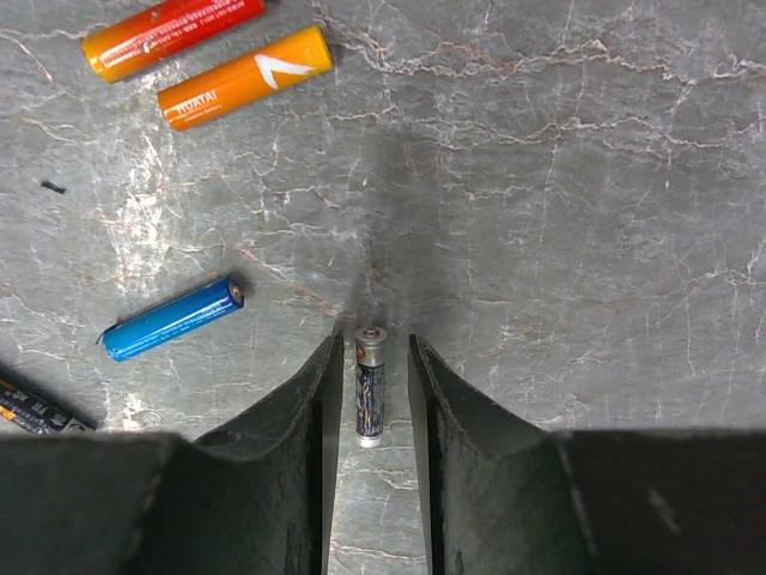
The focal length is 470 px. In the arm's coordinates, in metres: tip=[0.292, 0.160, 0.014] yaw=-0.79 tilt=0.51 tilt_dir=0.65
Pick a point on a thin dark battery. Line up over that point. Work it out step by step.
Thin dark battery: pixel (371, 358)
Going straight down, the gripper lands at: (373, 345)
Gap right in the image ≈ -0.001 m
Gap up in the image ≈ -0.004 m
Image right, in the arm's axes = (cos(yaw), sin(yaw)) = (cos(-0.79), sin(-0.79)) = (0.704, -0.710)
Image up, in the arm's axes = (-sin(yaw), cos(yaw)) = (0.710, 0.704)
Move = gap right × image right + gap up × image up = -0.001 × (0.704, -0.710) + (-0.004) × (0.710, 0.704) = (-0.004, -0.002) m
Goal = tip + move = (0.292, 0.160) + (-0.004, -0.002) = (0.288, 0.158) m
Distance to move = √((-0.004)² + (-0.002)²) = 0.004 m
Lined up before the move (within 0.02 m)? 0.004 < 0.02, so yes
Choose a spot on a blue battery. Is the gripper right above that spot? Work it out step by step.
Blue battery: pixel (145, 332)
Going straight down, the gripper lands at: (373, 345)
Gap right in the image ≈ -0.067 m
Gap up in the image ≈ 0.010 m
Image right, in the arm's axes = (cos(yaw), sin(yaw)) = (cos(-0.79), sin(-0.79)) = (0.704, -0.710)
Image up, in the arm's axes = (-sin(yaw), cos(yaw)) = (0.710, 0.704)
Move = gap right × image right + gap up × image up = -0.067 × (0.704, -0.710) + 0.010 × (0.710, 0.704) = (-0.040, 0.055) m
Goal = tip + move = (0.292, 0.160) + (-0.040, 0.055) = (0.252, 0.215) m
Distance to move = √((-0.040)² + 0.055²) = 0.068 m
Lined up (within 0.02 m)? 0.068 ≥ 0.02, so no
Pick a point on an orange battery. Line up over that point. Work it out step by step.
Orange battery: pixel (261, 72)
Going straight down, the gripper lands at: (373, 345)
Gap right in the image ≈ -0.027 m
Gap up in the image ≈ 0.078 m
Image right, in the arm's axes = (cos(yaw), sin(yaw)) = (cos(-0.79), sin(-0.79)) = (0.704, -0.710)
Image up, in the arm's axes = (-sin(yaw), cos(yaw)) = (0.710, 0.704)
Move = gap right × image right + gap up × image up = -0.027 × (0.704, -0.710) + 0.078 × (0.710, 0.704) = (0.036, 0.074) m
Goal = tip + move = (0.292, 0.160) + (0.036, 0.074) = (0.328, 0.234) m
Distance to move = √(0.036² + 0.074²) = 0.082 m
Lined up before the move (within 0.02 m)? 0.082 ≥ 0.02, so no
